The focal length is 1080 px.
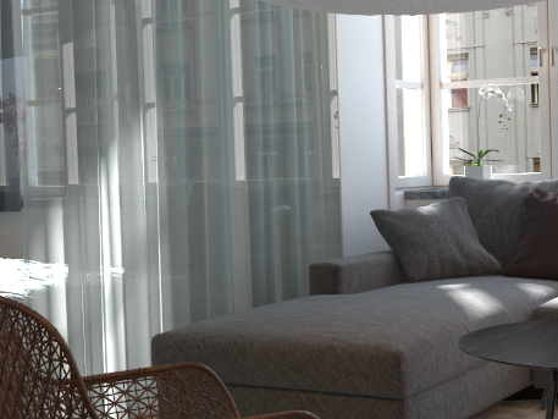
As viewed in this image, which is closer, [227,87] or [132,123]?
[132,123]

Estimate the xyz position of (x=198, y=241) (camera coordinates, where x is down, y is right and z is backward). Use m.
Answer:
(0.12, -0.30, -4.22)

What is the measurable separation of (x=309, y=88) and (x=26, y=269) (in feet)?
5.85

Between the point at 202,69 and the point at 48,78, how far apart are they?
787 millimetres

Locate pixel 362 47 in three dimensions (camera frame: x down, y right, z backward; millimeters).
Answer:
(-790, 404, -5241)

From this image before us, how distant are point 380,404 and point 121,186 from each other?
1.26m

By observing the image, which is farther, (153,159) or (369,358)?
(153,159)

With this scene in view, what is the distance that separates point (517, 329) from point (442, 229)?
1795 mm

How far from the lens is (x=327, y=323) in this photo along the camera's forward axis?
3551 millimetres

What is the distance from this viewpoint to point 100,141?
12.4 ft

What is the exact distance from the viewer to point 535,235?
4.63 m

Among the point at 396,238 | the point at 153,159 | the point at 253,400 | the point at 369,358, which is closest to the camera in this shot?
the point at 369,358

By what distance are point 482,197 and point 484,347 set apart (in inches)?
91.6

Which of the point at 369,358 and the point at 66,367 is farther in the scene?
the point at 66,367

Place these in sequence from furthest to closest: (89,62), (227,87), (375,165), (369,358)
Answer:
(375,165) → (227,87) → (89,62) → (369,358)

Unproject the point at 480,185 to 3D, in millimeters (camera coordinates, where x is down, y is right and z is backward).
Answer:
(-116, 952, -5047)

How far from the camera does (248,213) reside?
4.48 metres

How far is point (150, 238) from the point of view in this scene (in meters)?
4.00

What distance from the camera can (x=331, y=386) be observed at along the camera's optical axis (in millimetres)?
3296

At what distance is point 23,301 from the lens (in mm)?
3515

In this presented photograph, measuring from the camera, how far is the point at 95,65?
3776 millimetres

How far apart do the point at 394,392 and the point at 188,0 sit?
1.80 metres

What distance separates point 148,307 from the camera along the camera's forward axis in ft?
13.1
